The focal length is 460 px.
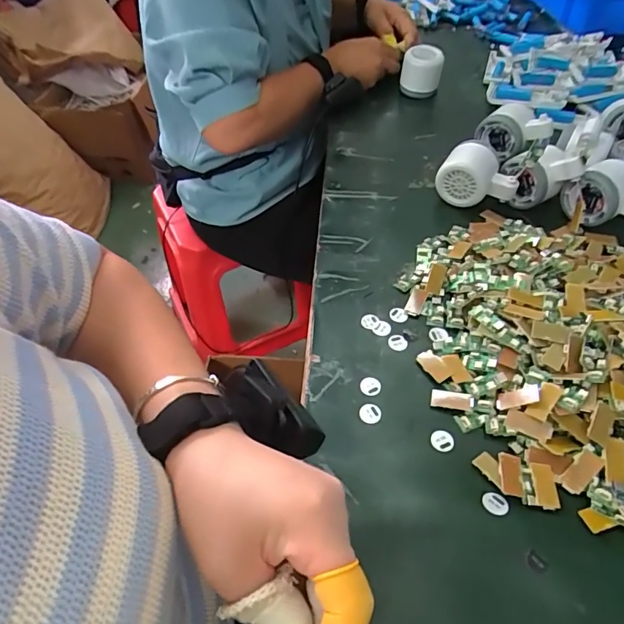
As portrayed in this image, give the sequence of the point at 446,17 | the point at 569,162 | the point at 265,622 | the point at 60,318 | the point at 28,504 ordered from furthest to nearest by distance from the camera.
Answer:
the point at 446,17 → the point at 569,162 → the point at 60,318 → the point at 265,622 → the point at 28,504

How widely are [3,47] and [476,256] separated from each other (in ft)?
6.723

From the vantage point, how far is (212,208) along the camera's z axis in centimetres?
78.8

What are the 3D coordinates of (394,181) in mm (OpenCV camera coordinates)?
(104, -163, 574)

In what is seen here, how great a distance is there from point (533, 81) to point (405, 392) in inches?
23.98

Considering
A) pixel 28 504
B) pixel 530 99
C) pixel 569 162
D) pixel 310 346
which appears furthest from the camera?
pixel 530 99

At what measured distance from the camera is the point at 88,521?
18.5cm

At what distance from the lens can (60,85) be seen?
1.855 meters

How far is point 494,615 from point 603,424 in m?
0.157

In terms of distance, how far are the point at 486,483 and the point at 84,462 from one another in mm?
264

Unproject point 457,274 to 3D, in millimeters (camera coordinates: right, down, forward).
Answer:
(143, -37, 451)

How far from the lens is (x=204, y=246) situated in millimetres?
916

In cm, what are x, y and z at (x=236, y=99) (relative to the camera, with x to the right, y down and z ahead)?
(-9.6, -27.0, 58.5)

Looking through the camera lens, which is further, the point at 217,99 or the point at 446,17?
the point at 446,17

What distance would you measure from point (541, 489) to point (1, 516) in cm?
31.9

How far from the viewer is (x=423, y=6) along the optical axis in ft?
3.235

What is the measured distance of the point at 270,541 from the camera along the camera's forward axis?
0.199 metres

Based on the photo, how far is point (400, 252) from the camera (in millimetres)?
484

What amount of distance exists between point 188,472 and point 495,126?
553 mm

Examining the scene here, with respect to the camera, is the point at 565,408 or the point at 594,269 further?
the point at 594,269

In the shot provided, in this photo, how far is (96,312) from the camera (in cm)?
31.4

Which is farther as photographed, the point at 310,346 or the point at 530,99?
the point at 530,99

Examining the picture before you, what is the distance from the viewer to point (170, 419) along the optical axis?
0.827 ft
